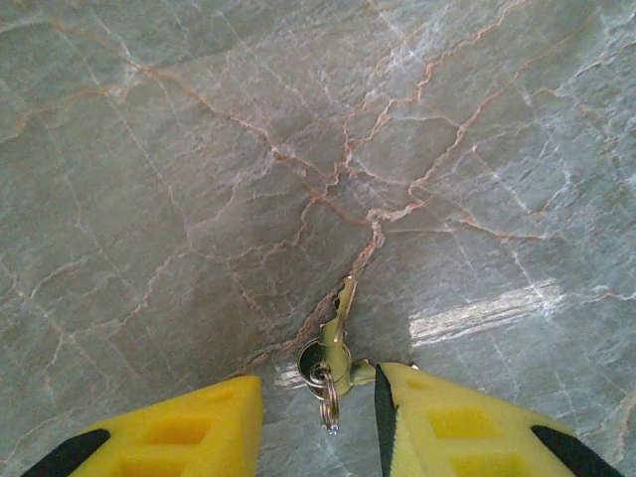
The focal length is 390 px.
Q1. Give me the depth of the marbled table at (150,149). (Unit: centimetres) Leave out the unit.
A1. 9.1

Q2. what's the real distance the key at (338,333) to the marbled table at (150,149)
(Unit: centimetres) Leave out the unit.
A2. 6.5

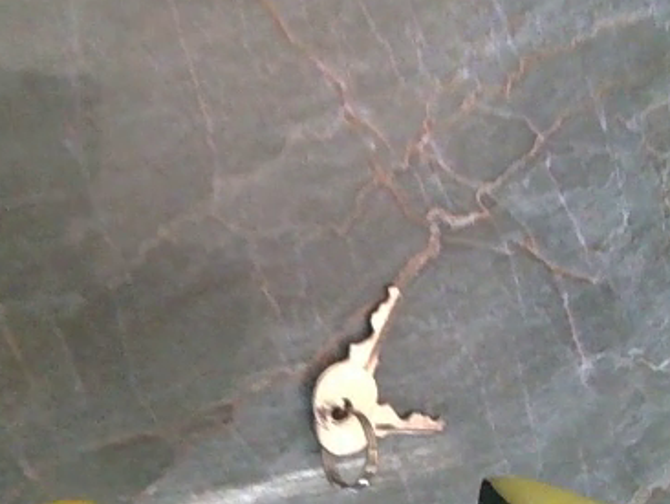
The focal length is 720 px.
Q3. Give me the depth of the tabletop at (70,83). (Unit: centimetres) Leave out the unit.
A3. 11.5

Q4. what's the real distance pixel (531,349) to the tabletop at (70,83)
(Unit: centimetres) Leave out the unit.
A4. 11.0

